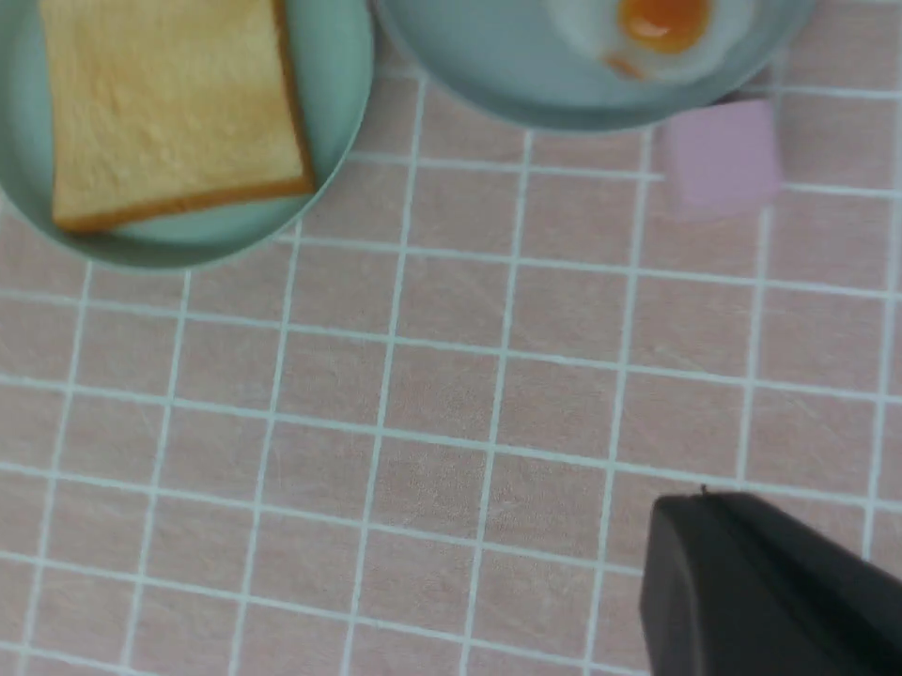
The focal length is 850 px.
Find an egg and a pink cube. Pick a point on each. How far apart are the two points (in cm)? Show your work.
Egg: at (664, 40), depth: about 34.4 cm
Pink cube: at (723, 151), depth: about 31.5 cm
Difference across the image: about 5.3 cm
Depth difference = 34.4 - 31.5 = 2.9 cm
Total distance = sqrt(difference across the image^2 + depth difference^2) = sqrt(5.3^2 + 2.9^2) = 6.0 cm
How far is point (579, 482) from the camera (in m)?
0.346
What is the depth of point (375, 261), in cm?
37.0
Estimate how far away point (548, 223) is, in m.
0.358
